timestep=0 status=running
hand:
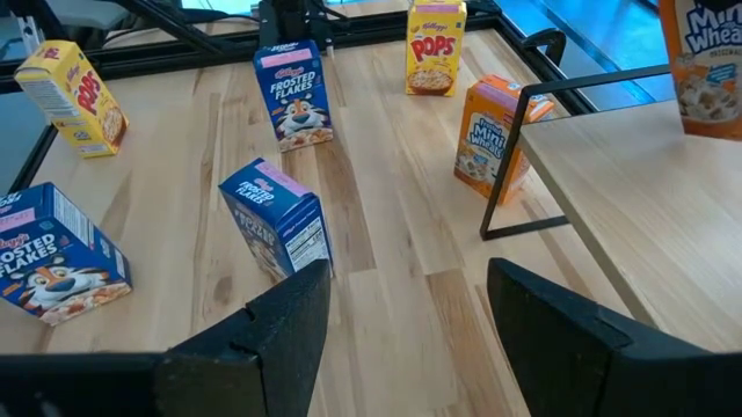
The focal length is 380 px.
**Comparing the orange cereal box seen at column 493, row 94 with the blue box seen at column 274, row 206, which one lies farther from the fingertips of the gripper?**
The orange cereal box

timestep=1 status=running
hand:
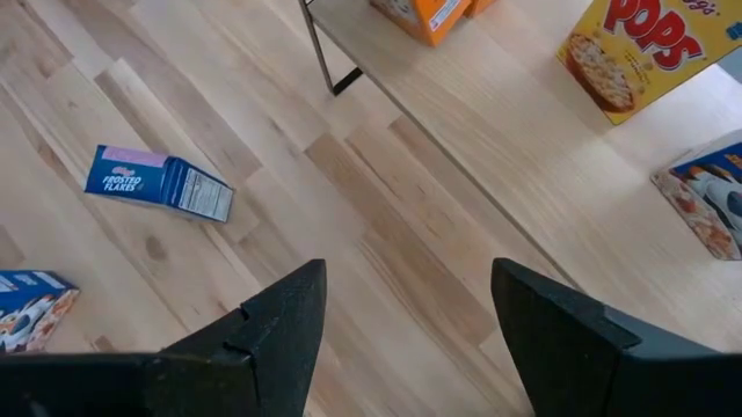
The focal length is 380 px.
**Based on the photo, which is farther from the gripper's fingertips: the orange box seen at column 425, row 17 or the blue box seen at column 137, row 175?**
The blue box

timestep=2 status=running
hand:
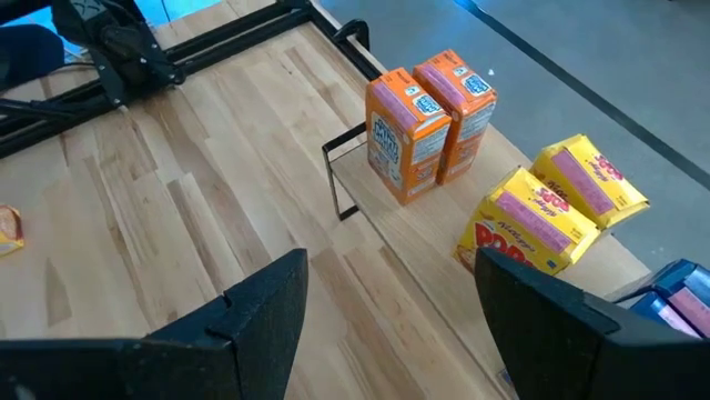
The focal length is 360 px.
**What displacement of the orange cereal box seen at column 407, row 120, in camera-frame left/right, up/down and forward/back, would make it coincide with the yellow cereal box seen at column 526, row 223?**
Right: 0.078 m, down: 0.082 m, back: 0.044 m

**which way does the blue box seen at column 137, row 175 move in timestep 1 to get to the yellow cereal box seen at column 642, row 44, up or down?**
Up

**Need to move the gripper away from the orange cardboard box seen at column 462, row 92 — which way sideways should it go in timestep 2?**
Left

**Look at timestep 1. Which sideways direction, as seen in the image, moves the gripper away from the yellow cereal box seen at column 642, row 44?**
Left

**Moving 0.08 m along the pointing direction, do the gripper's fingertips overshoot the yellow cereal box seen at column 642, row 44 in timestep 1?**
No

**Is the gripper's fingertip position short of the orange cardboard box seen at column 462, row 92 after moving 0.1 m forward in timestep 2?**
Yes

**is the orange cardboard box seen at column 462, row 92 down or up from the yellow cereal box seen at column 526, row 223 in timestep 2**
Up

